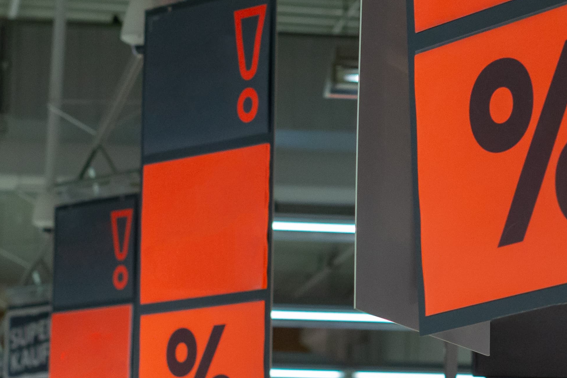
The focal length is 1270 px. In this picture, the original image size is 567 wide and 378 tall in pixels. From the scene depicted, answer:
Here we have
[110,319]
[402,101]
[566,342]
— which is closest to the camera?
[402,101]

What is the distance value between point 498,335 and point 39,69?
813 centimetres

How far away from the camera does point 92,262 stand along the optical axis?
26.5ft

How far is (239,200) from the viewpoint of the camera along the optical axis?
202 inches

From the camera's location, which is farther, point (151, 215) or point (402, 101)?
point (151, 215)

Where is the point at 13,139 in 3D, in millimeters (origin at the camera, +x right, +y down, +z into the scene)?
(-2848, -521, 13418)

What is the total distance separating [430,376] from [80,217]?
5947mm

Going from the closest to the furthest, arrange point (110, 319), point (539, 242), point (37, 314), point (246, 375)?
point (539, 242) < point (246, 375) < point (110, 319) < point (37, 314)

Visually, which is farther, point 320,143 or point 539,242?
point 320,143

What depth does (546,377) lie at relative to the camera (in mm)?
6400

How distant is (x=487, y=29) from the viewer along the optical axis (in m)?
2.09

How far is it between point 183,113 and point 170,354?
1.05m

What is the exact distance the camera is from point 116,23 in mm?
13376

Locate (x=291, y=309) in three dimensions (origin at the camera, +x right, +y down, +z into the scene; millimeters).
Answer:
(57, 803, 8544)

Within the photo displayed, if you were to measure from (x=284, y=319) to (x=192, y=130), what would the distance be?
3.44m

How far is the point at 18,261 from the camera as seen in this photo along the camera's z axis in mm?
17393

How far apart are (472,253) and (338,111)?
11.1 m

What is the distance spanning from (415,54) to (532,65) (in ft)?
0.82

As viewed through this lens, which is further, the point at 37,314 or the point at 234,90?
the point at 37,314

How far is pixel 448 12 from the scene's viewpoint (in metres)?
2.16

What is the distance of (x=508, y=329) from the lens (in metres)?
6.43

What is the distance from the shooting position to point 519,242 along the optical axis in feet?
6.54

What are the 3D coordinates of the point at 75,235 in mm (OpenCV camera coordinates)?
(-1346, 297, 8265)
